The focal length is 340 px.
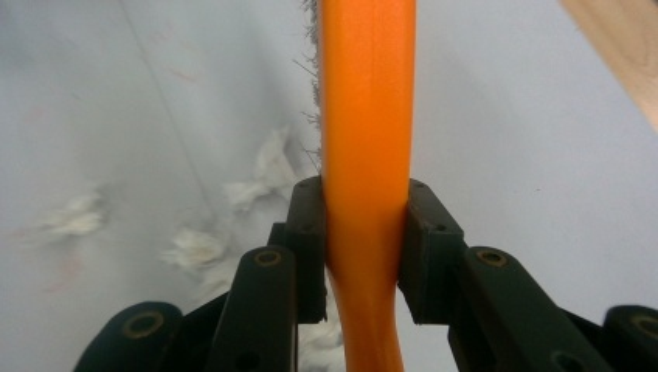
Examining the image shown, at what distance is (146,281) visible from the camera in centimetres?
20.6

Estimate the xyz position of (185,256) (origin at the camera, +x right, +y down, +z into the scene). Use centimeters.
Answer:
(-8.5, 4.2, 20.0)

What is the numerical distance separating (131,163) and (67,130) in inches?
1.99

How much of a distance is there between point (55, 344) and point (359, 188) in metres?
0.22

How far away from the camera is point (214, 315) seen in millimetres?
67

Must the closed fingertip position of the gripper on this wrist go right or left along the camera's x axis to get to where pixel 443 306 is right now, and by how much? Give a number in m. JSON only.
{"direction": "right", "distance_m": 0.018}

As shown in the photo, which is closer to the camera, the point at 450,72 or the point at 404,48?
the point at 404,48

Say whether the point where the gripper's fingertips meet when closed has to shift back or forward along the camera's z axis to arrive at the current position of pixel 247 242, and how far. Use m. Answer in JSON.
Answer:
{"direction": "forward", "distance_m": 0.101}

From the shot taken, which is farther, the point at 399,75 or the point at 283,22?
the point at 283,22

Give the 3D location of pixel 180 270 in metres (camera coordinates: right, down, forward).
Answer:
(-0.091, 0.053, 0.208)

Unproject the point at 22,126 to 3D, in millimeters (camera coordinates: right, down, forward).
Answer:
(-205, -40, 225)

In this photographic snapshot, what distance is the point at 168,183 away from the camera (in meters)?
0.22

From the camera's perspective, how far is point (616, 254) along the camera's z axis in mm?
220

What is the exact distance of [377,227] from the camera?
8.7 centimetres

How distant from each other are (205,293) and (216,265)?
0.058ft

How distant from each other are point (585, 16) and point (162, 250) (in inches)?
14.89

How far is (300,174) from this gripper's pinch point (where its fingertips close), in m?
0.12

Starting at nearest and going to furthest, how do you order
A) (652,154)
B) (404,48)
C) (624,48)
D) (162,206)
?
(404,48), (162,206), (652,154), (624,48)

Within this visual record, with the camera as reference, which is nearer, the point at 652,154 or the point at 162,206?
the point at 162,206

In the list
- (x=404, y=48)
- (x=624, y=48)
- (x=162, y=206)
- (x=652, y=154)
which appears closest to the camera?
(x=404, y=48)

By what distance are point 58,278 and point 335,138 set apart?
21.7cm

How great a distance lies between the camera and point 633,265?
0.22m

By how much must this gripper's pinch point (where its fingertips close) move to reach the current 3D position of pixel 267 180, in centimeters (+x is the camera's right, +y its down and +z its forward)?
(-4.9, -1.0, 11.0)

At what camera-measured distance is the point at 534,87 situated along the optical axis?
24.5cm

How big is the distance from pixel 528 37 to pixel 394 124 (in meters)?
0.24

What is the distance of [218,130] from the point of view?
0.23 meters

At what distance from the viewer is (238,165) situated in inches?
8.84
